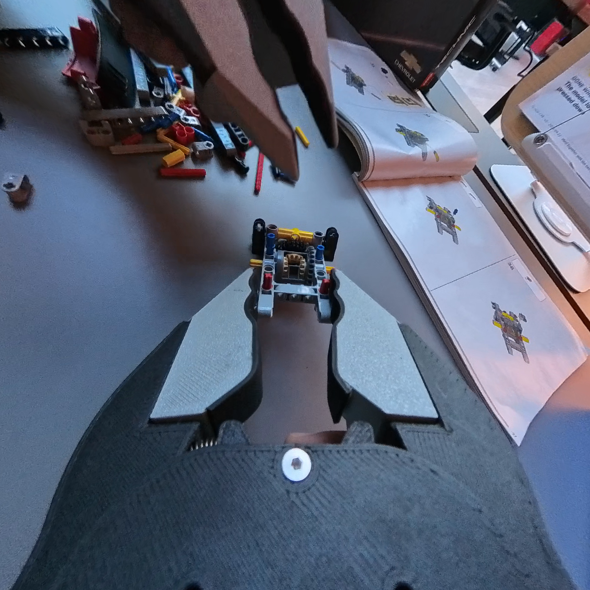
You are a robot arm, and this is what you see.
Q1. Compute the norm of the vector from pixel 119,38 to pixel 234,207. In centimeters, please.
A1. 16.4 centimeters

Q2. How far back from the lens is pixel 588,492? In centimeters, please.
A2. 20.9 centimeters

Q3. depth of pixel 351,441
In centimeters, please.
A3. 5.7 centimeters

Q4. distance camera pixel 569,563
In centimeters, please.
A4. 17.7 centimeters

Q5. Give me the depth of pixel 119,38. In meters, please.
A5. 0.194 meters

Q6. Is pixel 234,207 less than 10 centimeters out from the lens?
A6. no

